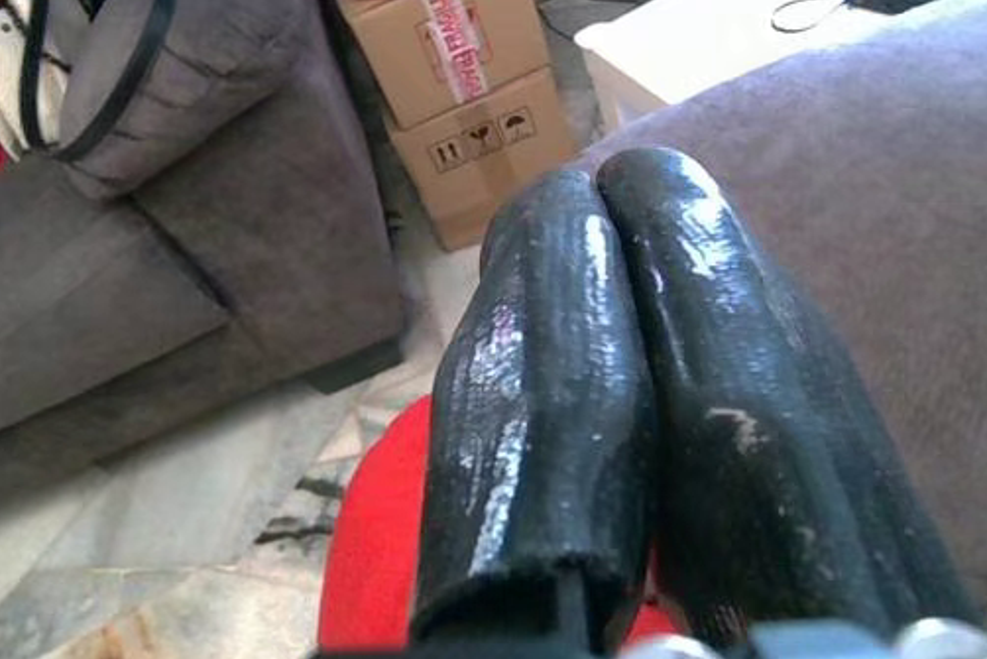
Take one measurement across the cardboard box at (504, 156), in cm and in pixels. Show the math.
Real size ≈ 22.5 cm
Edge pixels: (417, 187), (568, 135)
Size in the image = √((568 - 417)² + (187 - 135)²) = 160 px
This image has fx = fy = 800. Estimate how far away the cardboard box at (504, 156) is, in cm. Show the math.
Distance from the camera = focal length × real size / size in the image = 800 × 22.5 / 160 = 112.5 cm
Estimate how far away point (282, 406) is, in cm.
109.5
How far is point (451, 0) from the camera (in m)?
0.981
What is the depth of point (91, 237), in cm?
82.3
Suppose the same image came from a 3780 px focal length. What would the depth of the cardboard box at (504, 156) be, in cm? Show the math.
Distance from the camera = focal length × real size / size in the image = 3780 × 22.5 / 160 = 531.6 cm
